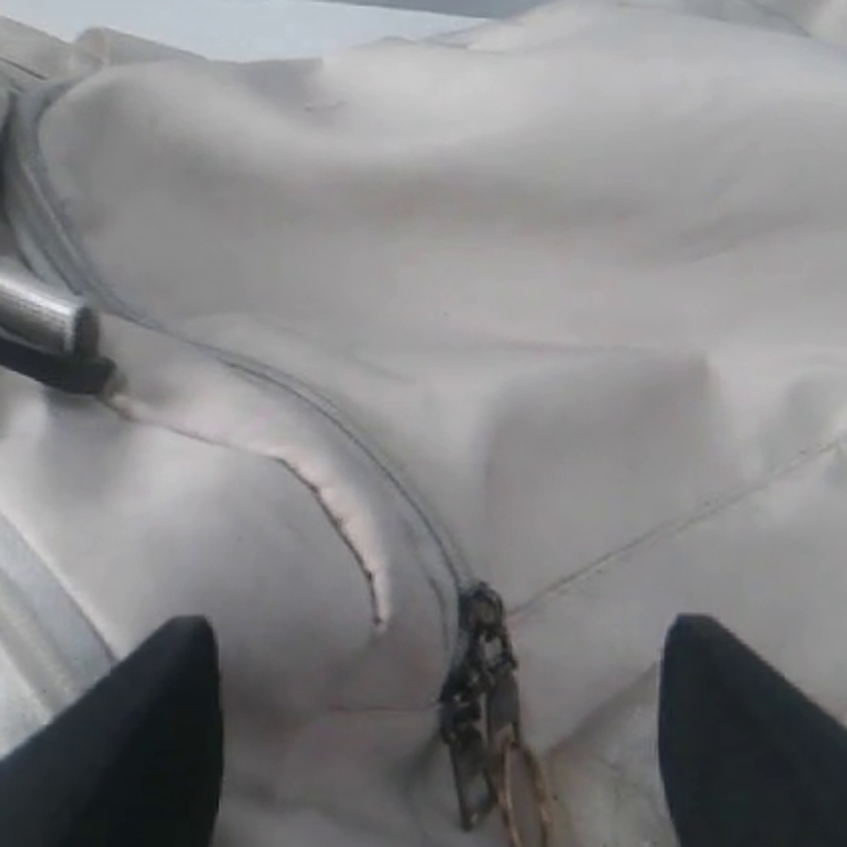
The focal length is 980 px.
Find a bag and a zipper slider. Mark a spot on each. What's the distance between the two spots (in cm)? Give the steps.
Bag: at (585, 318), depth ≈ 31.5 cm
Zipper slider: at (482, 733), depth ≈ 21.1 cm
Gap in the image plane ≈ 10.7 cm
Depth gap = 31.5 − 21.1 = 10.4 cm
Straight-line distance = √(gap in the image plane² + depth gap²) = √(10.7² + 10.4²) = 14.9 cm
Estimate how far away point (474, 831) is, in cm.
20.7
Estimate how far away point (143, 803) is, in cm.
9.1
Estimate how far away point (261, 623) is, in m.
0.152
